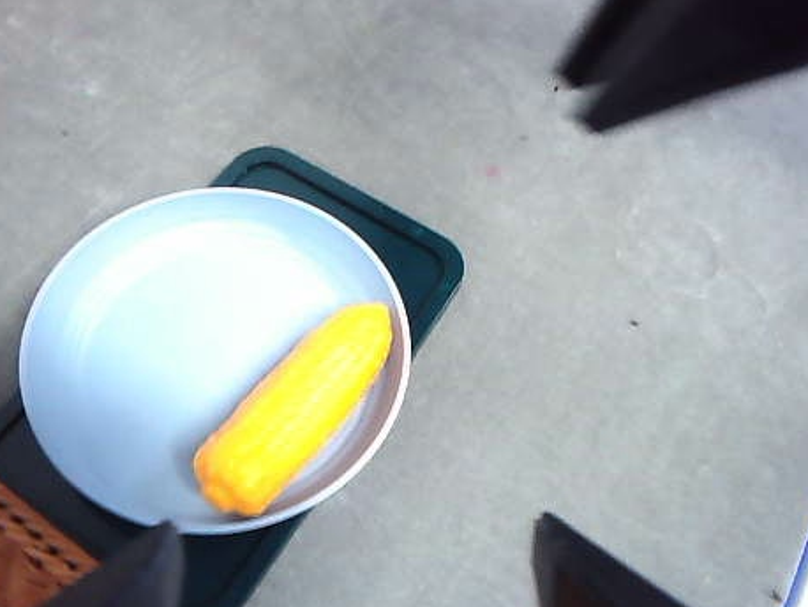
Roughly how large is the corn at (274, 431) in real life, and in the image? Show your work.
Physical size ≈ 14.0 cm
Edge pixels: (210, 502), (387, 309)
Size in the image = √((387 - 210)² + (502 - 309)²) = 262 px
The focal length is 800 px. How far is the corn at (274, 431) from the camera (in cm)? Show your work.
Depth = focal length × physical size / size in the image = 800 × 14.0 / 262 = 42.7 cm
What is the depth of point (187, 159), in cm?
51.9
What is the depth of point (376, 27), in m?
0.583
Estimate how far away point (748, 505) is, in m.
0.431
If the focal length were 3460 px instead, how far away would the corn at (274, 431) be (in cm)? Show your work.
Depth = focal length × physical size / size in the image = 3460 × 14.0 / 262 = 184.9 cm
